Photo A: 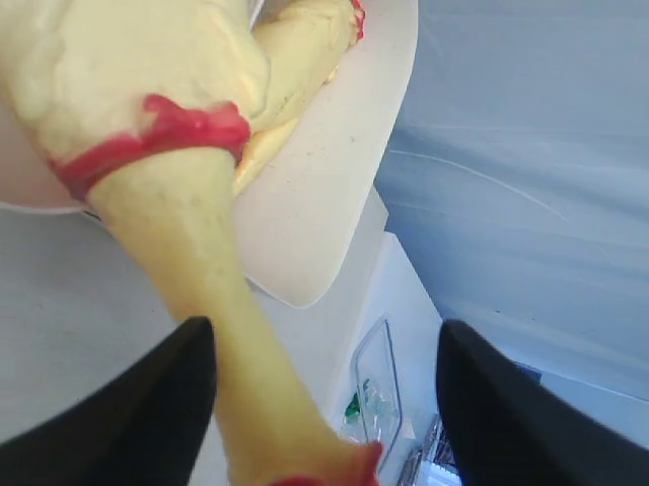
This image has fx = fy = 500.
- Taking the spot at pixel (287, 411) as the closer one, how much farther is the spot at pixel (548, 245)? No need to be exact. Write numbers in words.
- Eight hundred forty-three millimetres.
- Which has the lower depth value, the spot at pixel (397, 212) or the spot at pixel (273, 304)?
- The spot at pixel (273, 304).
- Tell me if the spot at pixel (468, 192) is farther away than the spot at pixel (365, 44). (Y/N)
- Y.
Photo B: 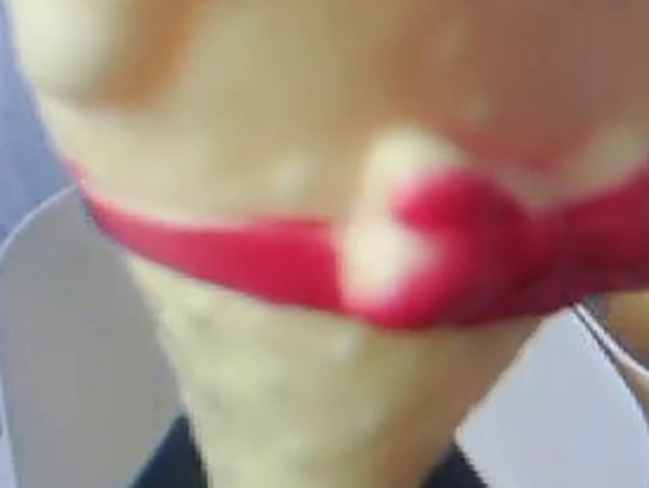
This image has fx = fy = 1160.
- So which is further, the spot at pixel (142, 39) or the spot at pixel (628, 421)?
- The spot at pixel (628, 421).
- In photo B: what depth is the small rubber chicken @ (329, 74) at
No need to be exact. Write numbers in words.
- Seventy-three millimetres.
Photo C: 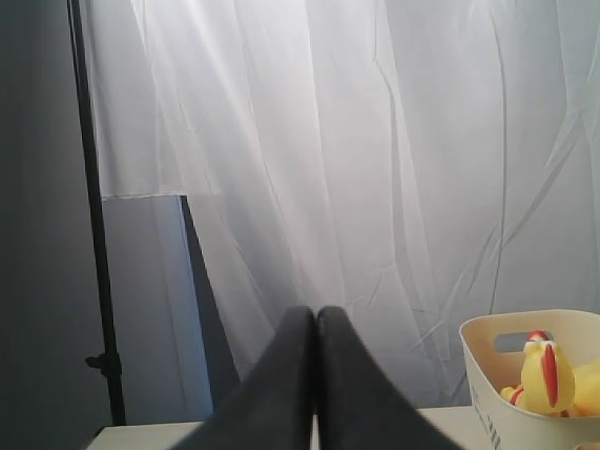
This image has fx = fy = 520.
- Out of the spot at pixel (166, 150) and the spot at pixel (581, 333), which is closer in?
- The spot at pixel (581, 333).
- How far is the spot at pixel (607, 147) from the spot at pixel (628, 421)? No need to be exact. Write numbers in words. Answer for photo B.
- Two hundred sixty millimetres.
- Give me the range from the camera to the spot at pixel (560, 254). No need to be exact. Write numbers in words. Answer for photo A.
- Nine hundred eighty-eight millimetres.
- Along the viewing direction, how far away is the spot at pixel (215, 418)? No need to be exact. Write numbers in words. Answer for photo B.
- Eighty-eight millimetres.
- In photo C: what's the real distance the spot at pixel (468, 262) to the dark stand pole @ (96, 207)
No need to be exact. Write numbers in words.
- Six hundred twenty-seven millimetres.
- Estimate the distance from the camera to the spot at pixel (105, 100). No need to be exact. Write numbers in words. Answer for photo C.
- Nine hundred seventy-eight millimetres.
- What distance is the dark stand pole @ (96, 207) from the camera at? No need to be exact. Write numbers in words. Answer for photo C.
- Eight hundred eighty-seven millimetres.
